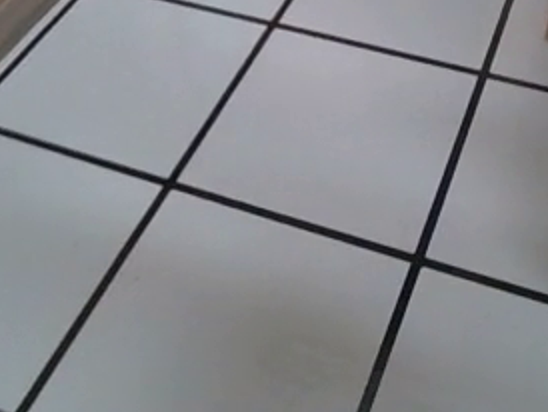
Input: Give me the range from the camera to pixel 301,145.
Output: Around 12.5 inches.
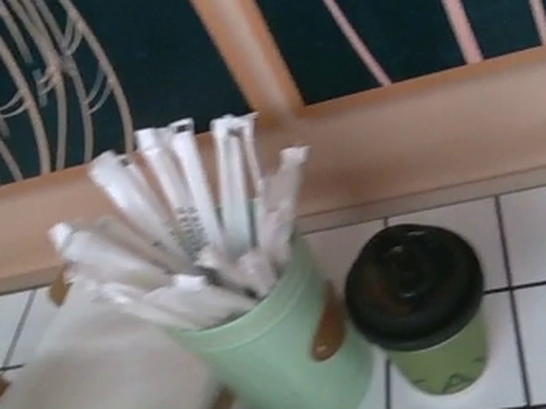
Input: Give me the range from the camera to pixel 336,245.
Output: Around 23.3 inches.
